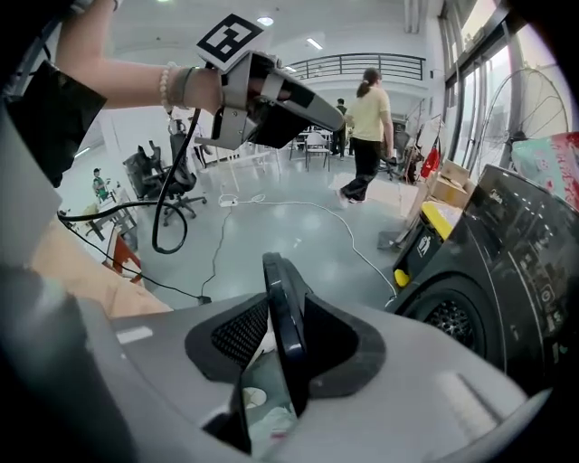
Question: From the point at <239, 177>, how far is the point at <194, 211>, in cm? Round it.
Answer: Best guess: 123 cm.

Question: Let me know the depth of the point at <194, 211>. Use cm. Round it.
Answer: The depth is 163 cm.

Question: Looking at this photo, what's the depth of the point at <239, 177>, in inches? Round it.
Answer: Looks like 100 in.

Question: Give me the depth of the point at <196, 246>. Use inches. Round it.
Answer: 44 in or so.

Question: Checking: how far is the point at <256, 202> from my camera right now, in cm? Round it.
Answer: 171 cm from the camera.

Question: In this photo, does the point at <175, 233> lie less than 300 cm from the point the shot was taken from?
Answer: yep

